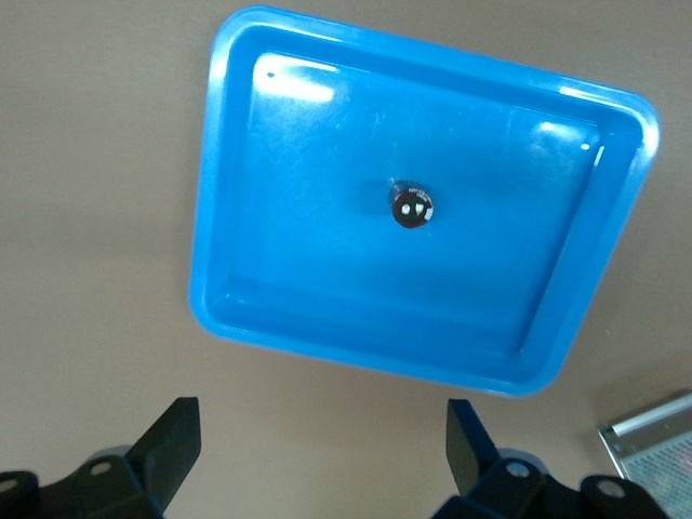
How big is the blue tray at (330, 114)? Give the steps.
True size: about 33.2 cm
Edges: (202, 163), (610, 253)
Size in the image = sqrt((610 - 202)^2 + (253 - 163)^2) = 418 px
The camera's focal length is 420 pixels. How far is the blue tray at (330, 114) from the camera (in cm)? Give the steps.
Distance = focal length * true size / size in the image = 420 * 33.2 / 418 = 33.4 cm
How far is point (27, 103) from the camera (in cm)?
33.6
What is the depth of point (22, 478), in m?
0.099
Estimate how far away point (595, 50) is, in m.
0.315
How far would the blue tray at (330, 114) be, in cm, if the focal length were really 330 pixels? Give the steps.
Distance = focal length * true size / size in the image = 330 * 33.2 / 418 = 26.2 cm
